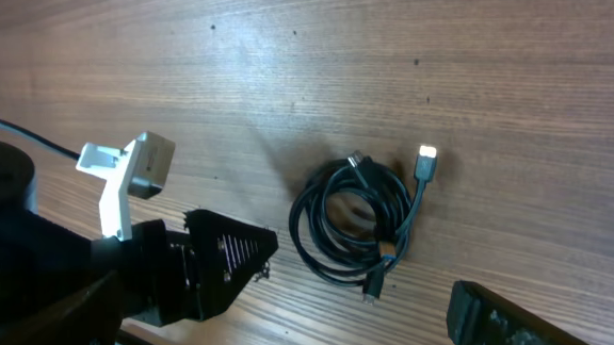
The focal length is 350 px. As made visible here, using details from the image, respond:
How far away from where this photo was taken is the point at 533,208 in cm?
28.2

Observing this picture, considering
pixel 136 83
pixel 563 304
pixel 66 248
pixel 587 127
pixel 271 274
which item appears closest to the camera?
pixel 66 248

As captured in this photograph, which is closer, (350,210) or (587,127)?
(587,127)

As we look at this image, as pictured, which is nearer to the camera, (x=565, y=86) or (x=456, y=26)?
(x=565, y=86)

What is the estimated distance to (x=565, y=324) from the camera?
0.285 meters

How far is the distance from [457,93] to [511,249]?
0.450ft

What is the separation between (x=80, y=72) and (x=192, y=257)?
0.418 meters

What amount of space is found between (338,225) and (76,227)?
1.462 ft

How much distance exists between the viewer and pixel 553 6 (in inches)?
10.19

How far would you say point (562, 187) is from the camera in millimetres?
273

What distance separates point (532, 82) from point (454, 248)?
14.8 cm

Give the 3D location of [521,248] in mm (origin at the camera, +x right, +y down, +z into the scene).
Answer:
(176, 62, 290)

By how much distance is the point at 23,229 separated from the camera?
16.2 centimetres

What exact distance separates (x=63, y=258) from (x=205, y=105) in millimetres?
244

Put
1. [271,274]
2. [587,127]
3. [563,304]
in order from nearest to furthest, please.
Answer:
[587,127] < [563,304] < [271,274]

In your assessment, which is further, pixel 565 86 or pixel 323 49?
pixel 323 49

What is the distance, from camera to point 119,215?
22.4cm

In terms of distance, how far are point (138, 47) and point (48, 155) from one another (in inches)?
10.66

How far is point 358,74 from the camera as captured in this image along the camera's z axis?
323 mm

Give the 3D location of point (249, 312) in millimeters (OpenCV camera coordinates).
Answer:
(-69, 170, 417)

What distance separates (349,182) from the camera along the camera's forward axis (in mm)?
325

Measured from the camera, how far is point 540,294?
0.289 m

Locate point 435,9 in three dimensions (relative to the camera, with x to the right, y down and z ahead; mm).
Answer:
(106, -136, 290)
